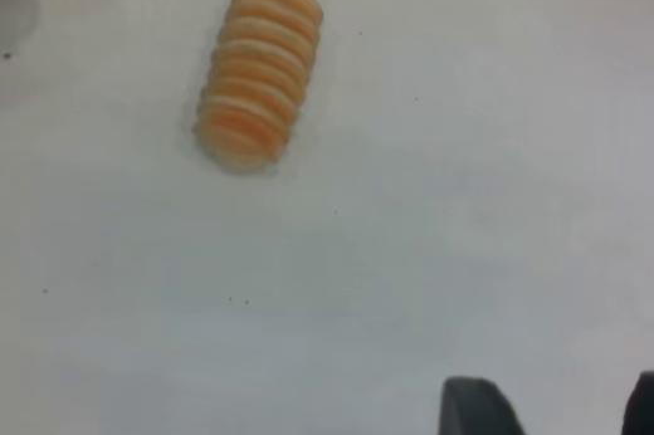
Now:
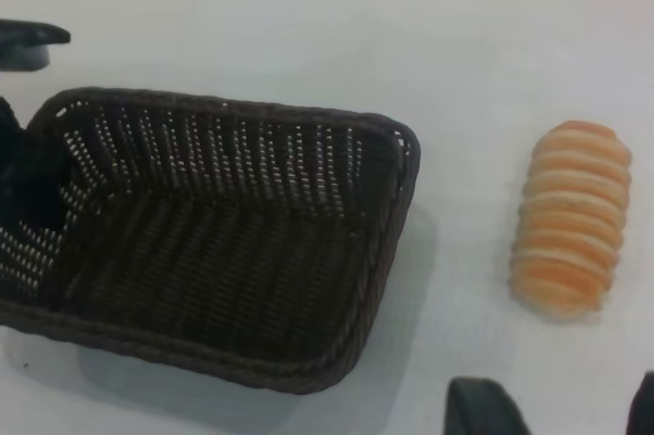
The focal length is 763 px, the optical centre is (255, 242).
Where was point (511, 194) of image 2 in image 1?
[208, 39]
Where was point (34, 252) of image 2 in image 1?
out of view
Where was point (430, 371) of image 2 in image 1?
[107, 214]
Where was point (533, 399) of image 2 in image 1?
[205, 245]
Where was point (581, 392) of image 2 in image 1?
[249, 240]
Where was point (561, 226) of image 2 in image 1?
[249, 75]
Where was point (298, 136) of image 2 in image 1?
out of view
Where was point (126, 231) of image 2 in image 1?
out of view
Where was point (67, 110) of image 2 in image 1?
out of view
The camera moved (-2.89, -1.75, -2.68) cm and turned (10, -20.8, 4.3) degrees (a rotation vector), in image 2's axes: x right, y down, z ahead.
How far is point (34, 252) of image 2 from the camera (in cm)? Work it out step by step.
Same point in image 1: out of view, so can't triangulate
Estimated depth ≈ 59.3 cm
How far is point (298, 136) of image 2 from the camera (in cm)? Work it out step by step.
Same point in image 1: out of view, so can't triangulate
Estimated depth ≈ 51.2 cm
